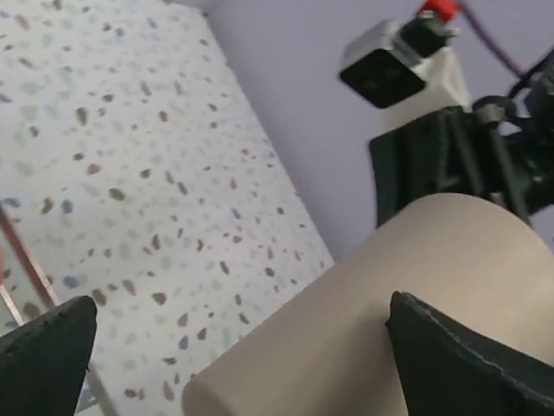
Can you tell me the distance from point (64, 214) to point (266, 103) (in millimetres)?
529

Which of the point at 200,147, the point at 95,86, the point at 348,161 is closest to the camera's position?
the point at 95,86

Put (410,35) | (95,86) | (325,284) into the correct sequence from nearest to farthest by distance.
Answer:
1. (325,284)
2. (410,35)
3. (95,86)

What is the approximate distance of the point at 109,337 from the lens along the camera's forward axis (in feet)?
1.567

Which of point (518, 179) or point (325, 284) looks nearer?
point (325, 284)

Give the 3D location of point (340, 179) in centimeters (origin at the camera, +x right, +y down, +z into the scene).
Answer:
(11.6, -5.1, 91.2)

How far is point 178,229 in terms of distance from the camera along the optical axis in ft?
2.046

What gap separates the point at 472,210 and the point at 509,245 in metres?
0.018

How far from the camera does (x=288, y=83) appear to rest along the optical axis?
3.025ft

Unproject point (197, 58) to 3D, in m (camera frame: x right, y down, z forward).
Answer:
(-0.134, -0.251, 0.840)

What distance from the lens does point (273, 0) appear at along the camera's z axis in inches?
35.62

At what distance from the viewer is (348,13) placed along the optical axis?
84.9 cm

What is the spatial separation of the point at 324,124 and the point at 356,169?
100 millimetres

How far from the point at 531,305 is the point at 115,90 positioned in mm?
591

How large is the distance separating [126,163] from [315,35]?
45.2 centimetres

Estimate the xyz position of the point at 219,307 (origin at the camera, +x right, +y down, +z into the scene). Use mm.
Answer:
(-72, 124, 620)

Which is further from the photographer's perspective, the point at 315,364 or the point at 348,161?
the point at 348,161

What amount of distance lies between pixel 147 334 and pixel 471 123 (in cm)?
38.7

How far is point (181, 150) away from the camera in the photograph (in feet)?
2.283

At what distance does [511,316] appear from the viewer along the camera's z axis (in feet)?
0.527

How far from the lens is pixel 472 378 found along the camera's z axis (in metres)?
0.089

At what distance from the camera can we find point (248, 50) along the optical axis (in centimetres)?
94.3

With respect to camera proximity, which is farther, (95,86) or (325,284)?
(95,86)
